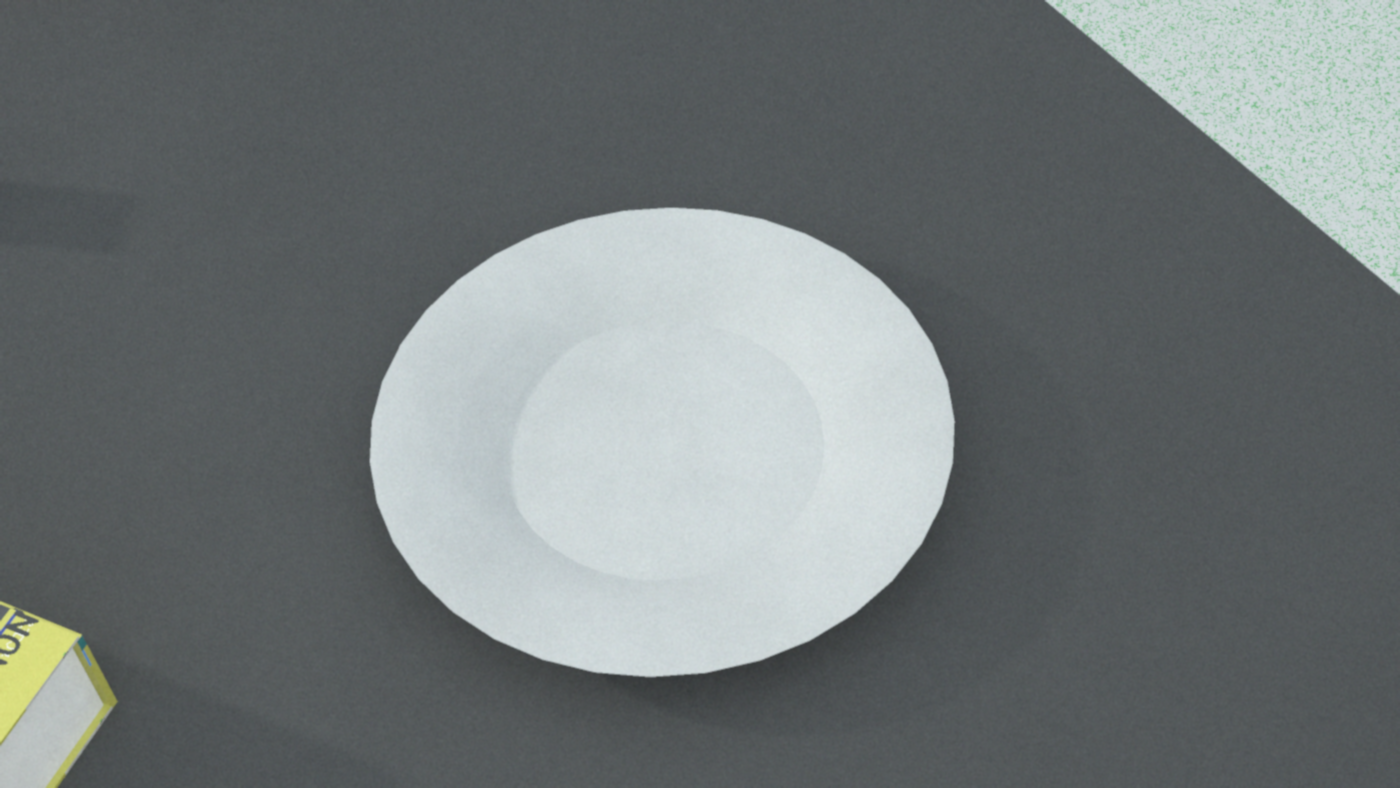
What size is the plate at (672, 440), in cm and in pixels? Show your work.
Real size ≈ 15.0 cm
Edges: (370, 462), (953, 421)
Size in the image = √((953 - 370)² + (462 - 421)²) = 584 px
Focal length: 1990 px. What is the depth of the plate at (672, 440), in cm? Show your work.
Depth = focal length · real size / size in the image = 1990 · 15.0 / 584 = 51.1 cm
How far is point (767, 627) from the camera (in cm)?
47.9
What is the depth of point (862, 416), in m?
0.521
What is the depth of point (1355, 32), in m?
1.891
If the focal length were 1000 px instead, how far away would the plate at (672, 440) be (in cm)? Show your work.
Depth = focal length · real size / size in the image = 1000 · 15.0 / 584 = 25.7 cm
